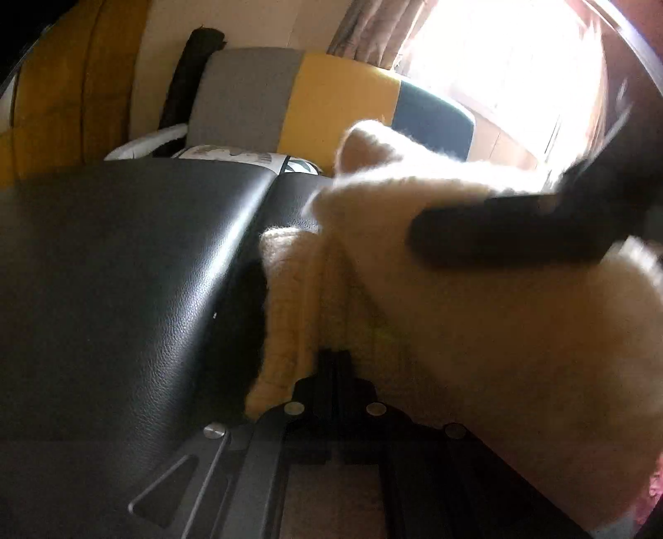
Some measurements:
Input: What distance is the point at 119,297 from the camera at?
[A] 5.5 inches
[B] 20.1 inches
[C] 8.5 inches
[D] 13.0 inches
Output: [A] 5.5 inches
Input: Is the point at 326,333 nearer the camera than the point at 195,273, or is it the reverse?
[A] the point at 195,273
[B] the point at 326,333
Output: [B] the point at 326,333
Input: When you look at this photo, can you tell me which of the two, the point at 418,113 or the point at 335,447, is positioned farther away from the camera that took it?
[A] the point at 418,113
[B] the point at 335,447
Output: [A] the point at 418,113
Input: Estimate the distance from the camera to the point at 257,435.
[A] 2.6 inches
[B] 5.8 inches
Output: [A] 2.6 inches
Input: how far is the point at 163,111 from the point at 257,435 in real life
[A] 110.9 inches
[B] 53.3 inches
[C] 25.6 inches
[D] 231.0 inches
Output: [B] 53.3 inches
Input: The point at 163,111 is how far from the camera?
[A] 54.6 inches
[B] 30.2 inches
Output: [B] 30.2 inches
Input: Determine the distance from the point at 119,297 to the point at 335,447.
[A] 6.9 inches
[B] 15.3 inches
Output: [A] 6.9 inches
Input: Work out how far the point at 418,113 is from the point at 326,333.
[A] 58.2 inches
[B] 85.6 inches
[C] 39.5 inches
Output: [C] 39.5 inches
